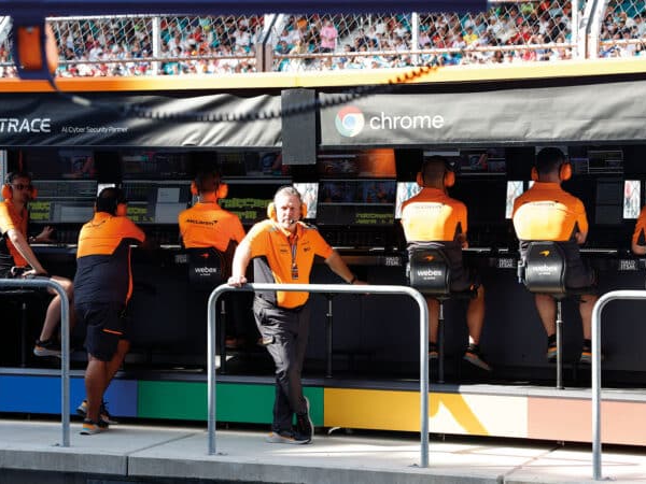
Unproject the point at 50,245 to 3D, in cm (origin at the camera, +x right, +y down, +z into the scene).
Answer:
(-206, 3, 987)

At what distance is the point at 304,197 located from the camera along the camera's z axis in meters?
9.90

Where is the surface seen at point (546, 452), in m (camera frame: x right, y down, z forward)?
(1.31, 1.23, 7.60)

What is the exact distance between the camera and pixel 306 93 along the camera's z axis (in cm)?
819

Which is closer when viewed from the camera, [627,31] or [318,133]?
[318,133]

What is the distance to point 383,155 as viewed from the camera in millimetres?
9737

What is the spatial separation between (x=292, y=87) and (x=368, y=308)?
5.66 feet

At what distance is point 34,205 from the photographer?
10361 mm

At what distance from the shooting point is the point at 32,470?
24.7ft

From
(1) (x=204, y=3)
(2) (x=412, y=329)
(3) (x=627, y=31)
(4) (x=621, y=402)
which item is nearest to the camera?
(1) (x=204, y=3)

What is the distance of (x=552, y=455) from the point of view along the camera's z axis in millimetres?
7459

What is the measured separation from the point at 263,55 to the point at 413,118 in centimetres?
151

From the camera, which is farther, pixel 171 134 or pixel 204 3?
pixel 171 134

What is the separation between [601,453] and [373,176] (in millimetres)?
3412

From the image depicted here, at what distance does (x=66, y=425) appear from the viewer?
24.9 ft

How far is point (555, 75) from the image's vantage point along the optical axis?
763 cm

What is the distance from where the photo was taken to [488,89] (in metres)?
7.83

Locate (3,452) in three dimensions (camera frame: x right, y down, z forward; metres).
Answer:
(-1.85, 1.22, 7.60)

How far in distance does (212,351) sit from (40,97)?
8.12 ft

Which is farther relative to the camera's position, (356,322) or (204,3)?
(356,322)

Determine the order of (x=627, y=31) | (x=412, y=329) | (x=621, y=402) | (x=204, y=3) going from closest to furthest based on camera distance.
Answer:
(x=204, y=3)
(x=621, y=402)
(x=412, y=329)
(x=627, y=31)

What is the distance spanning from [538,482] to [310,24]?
6.04 metres

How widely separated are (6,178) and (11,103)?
991mm
